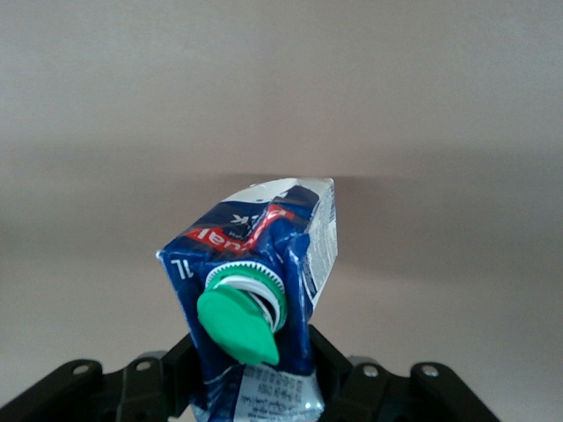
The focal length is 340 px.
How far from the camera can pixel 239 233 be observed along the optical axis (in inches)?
4.70

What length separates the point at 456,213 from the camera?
1.054ft

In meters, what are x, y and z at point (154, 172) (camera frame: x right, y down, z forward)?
(-0.132, -0.041, 0.347)

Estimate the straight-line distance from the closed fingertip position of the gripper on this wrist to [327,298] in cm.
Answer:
21.8

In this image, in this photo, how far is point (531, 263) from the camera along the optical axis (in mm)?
329

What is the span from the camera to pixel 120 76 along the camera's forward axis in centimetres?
31.8

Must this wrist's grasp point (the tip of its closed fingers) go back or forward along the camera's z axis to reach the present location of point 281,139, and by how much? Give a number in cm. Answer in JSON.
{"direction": "forward", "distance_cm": 15.5}

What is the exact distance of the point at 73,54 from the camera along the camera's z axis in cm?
31.7

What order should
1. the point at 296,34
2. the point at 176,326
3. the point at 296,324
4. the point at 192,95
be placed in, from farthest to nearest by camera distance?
the point at 176,326, the point at 192,95, the point at 296,34, the point at 296,324

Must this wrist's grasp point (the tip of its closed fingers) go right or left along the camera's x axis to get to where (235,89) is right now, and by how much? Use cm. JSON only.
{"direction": "left", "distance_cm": 3.3}

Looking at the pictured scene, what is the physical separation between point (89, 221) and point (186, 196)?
4.81 inches

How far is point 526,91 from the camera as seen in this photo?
280 millimetres

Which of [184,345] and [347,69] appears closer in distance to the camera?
[184,345]

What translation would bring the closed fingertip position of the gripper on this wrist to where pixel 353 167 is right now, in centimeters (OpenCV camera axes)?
(7.6, -10.2, 15.6)

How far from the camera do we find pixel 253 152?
0.33 meters

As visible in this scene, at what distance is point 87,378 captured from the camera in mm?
104

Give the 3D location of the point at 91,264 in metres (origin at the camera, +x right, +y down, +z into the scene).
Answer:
(-0.226, 0.061, 0.397)

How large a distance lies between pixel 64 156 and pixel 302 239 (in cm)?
34.7

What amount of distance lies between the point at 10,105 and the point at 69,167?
8.0 centimetres

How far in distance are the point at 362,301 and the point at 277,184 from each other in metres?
0.22

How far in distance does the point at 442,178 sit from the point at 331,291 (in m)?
0.16

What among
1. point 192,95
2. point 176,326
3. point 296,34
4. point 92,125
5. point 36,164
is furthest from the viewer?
point 176,326

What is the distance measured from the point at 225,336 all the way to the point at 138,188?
11.41 inches

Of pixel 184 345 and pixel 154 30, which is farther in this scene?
pixel 154 30

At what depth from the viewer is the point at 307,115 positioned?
1.013 ft

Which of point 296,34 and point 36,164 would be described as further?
point 36,164

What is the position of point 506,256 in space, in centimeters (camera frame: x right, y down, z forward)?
(21.7, 4.3, 32.9)
